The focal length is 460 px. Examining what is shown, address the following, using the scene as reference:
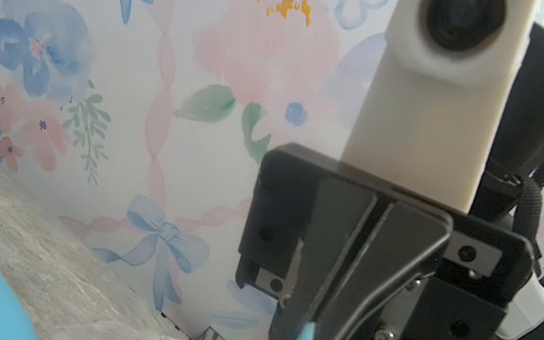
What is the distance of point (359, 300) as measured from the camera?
12.9 centimetres

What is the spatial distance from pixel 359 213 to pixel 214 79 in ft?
1.768

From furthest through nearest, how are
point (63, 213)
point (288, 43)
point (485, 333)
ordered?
point (63, 213)
point (288, 43)
point (485, 333)

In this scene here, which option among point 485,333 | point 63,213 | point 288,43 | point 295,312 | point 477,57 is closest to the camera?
point 295,312

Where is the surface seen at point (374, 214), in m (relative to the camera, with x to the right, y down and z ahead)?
(0.034, 0.015, 0.161)

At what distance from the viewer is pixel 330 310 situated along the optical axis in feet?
0.406

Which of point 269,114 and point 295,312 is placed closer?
point 295,312

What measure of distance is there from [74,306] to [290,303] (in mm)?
495

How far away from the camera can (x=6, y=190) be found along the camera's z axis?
604 millimetres

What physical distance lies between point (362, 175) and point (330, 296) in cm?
6.3

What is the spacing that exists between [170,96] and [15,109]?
243mm

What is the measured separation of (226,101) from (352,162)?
49.9cm

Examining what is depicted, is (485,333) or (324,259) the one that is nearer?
(324,259)

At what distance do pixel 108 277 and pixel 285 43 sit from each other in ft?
1.253

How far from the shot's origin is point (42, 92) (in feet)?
2.270

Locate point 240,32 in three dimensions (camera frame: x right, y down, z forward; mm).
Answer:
(-45, -160, 657)

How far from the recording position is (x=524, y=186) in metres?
0.227

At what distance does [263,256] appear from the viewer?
0.197 meters

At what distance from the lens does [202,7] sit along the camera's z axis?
0.657 metres

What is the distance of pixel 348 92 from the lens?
66.0cm

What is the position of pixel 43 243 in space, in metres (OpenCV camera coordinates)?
(-0.302, 0.090, 0.580)

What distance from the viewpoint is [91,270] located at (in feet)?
2.010

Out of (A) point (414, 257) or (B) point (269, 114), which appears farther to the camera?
(B) point (269, 114)
